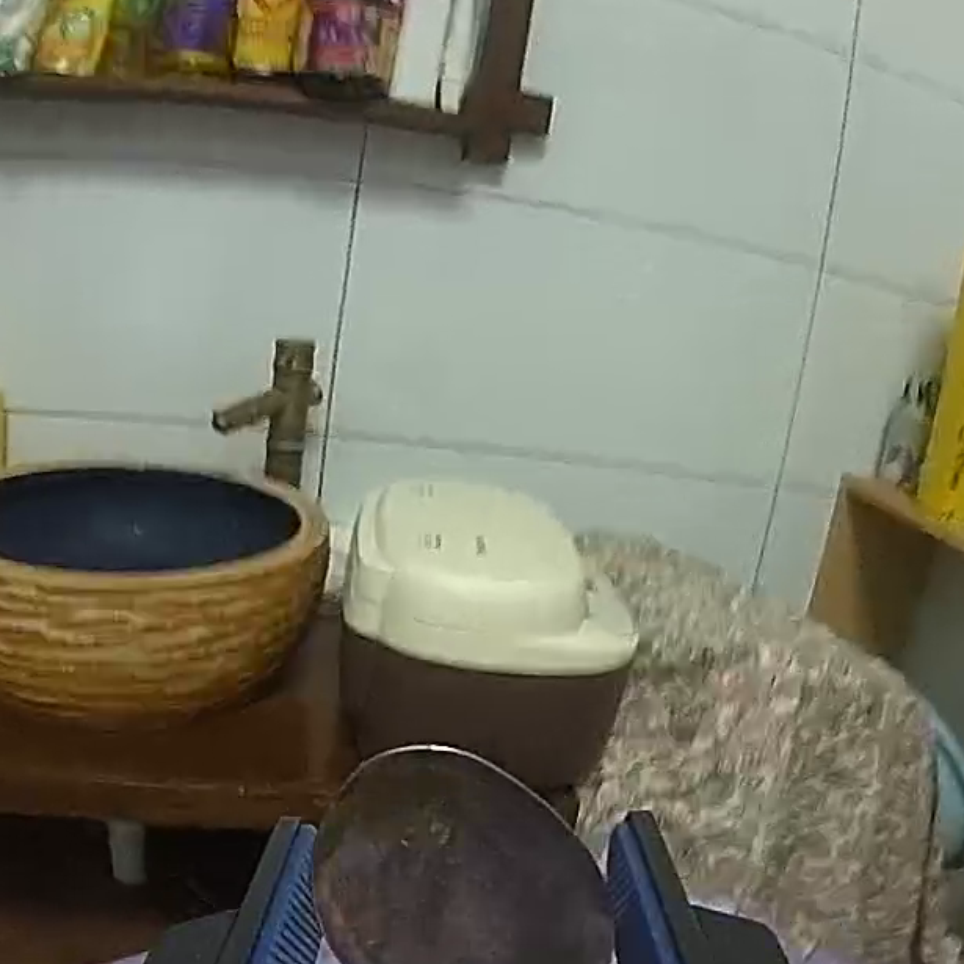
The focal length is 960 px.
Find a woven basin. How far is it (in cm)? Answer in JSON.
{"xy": [112, 594], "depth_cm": 67.3}
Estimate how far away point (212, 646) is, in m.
0.734
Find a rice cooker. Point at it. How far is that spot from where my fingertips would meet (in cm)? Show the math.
Where the fingertips would meet: pixel (464, 848), depth ≈ 13.1 cm
Rice cooker: pixel (485, 637), depth ≈ 67.6 cm
Ahead = object depth - fingertip depth = 67.6 - 13.1 = 54.5 cm
Right of the fingertips ≈ 1.3 cm
Down from the fingertips ≈ -0.7 cm
Total distance = sqrt(ahead^2 + right^2 + down^2) = sqrt(54.5^2 + 1.3^2 + (-0.7)^2) = 54.5 cm
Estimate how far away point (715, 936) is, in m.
0.094
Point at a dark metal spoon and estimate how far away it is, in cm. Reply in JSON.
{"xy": [460, 898], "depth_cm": 12.4}
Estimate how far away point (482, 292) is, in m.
1.072
